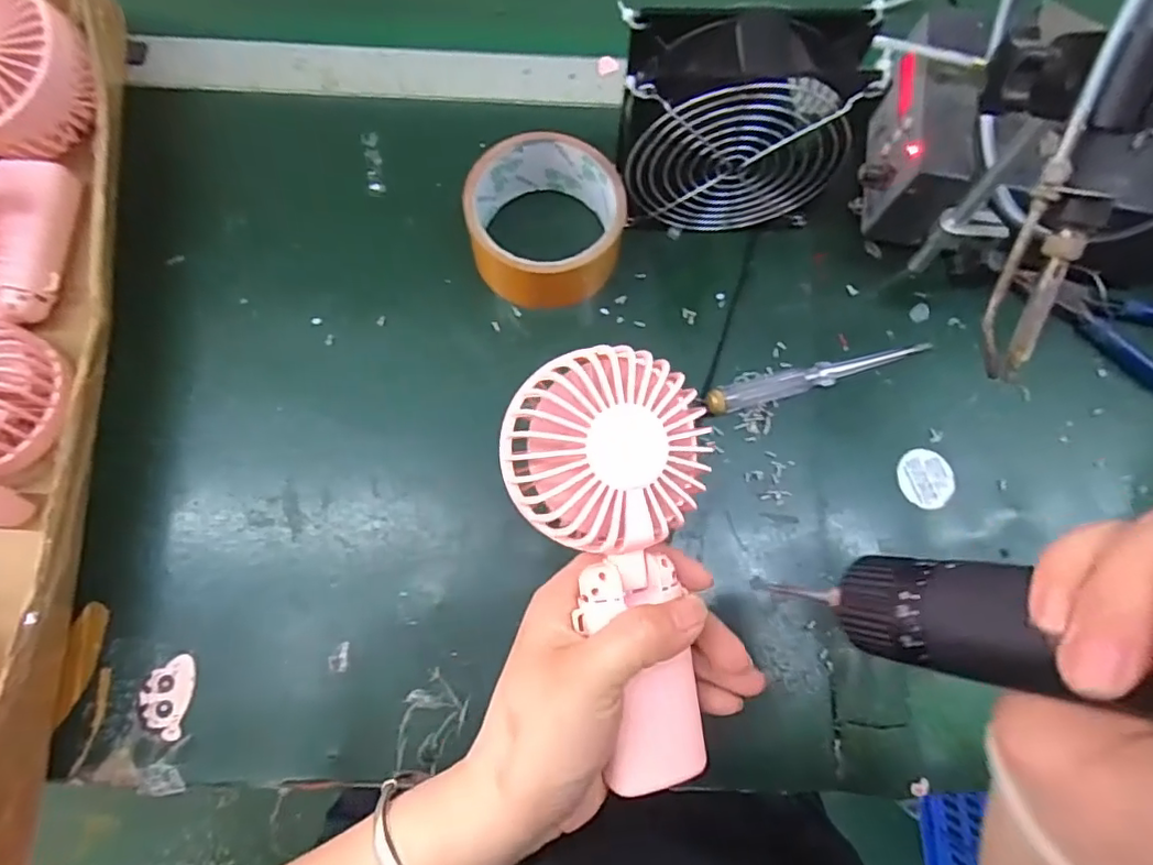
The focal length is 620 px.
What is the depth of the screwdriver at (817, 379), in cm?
36.5
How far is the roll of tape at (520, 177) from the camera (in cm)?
36.7
